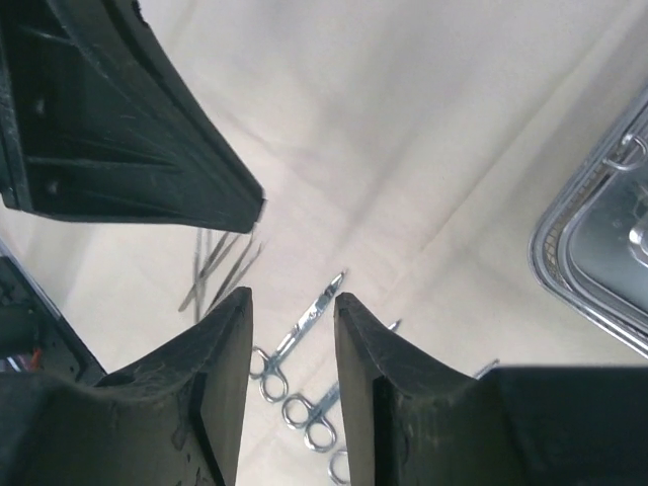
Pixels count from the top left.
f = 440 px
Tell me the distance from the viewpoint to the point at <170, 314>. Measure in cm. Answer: 42.0 cm
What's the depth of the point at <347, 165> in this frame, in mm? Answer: 335 mm
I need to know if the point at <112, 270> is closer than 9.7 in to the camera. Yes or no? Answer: no
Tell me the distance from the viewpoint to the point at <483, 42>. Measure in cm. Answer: 29.2 cm
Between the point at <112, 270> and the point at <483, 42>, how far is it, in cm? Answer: 39.9 cm
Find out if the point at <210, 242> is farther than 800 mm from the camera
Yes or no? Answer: no
